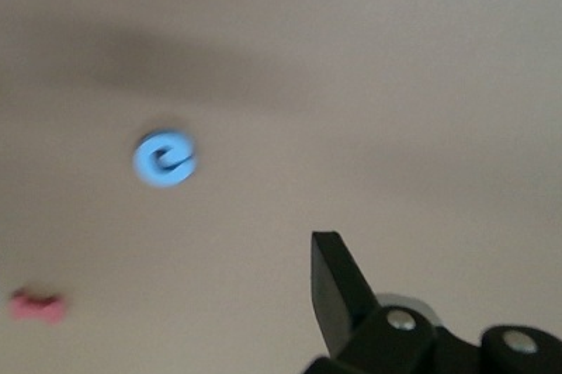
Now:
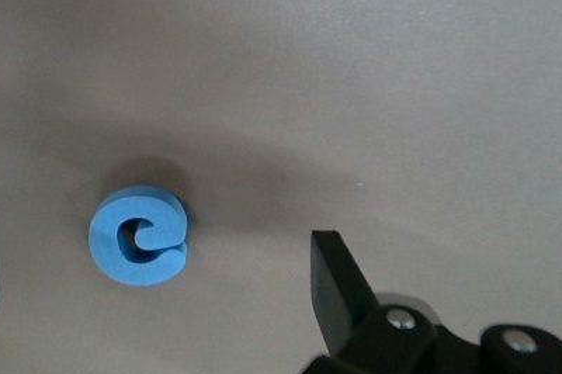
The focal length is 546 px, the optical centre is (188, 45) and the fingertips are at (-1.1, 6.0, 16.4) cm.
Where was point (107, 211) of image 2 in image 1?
[144, 148]
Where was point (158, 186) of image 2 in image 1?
[171, 127]
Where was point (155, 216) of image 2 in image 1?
[172, 144]
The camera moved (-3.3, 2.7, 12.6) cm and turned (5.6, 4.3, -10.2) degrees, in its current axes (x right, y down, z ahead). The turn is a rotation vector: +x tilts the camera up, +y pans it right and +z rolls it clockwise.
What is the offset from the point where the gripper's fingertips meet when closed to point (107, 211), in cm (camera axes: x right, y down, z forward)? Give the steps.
Match in image 1: (144, 148)
Lens distortion: small, but the shift is too small to rely on once the turn is undone
Estimated depth: about 17.0 cm
Right of the camera = (x - centre x) * depth / focal length = (107 - 188) * 17.0 / 546 = -2.5 cm
Down from the camera = (y - centre y) * depth / focal length = (211 - 45) * 17.0 / 546 = 5.2 cm
Offset = (right, down, depth) - fingertips = (-2.5, 5.2, 17.0) - (-1.1, 6.0, 16.4) = (-1.4, -0.8, 0.6) cm
Between the fingers? maybe
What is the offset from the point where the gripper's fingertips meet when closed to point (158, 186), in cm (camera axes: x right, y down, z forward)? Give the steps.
Match in image 1: (171, 127)
Lens distortion: small
Corrected for the turn = (171, 127) rotated by (-5.6, -4.3, 10.2) degrees = (110, 175)
Shift in x = 110 - 158 = -48 px
Pixels from centre = 110 - 188 = -78 px
Depth = (focal length * move right - pixels from centre * move ahead) / shift = (546 * (-3.3) - (-78) * 12.6) / (-48) = (-1801.8 - (-982.8)) / (-48) = -819 / (-48) = 17.1 cm
Right of the camera = (x - centre x) * depth / focal length = (158 - 188) * 17.1 / 546 = -0.9 cm
Down from the camera = (y - centre y) * depth / focal length = (186 - 45) * 17.1 / 546 = 4.4 cm
Offset = (right, down, depth) - fingertips = (-0.9, 4.4, 17.1) - (-1.1, 6.0, 16.4) = (0.2, -1.6, 0.7) cm
Between the fingers? maybe
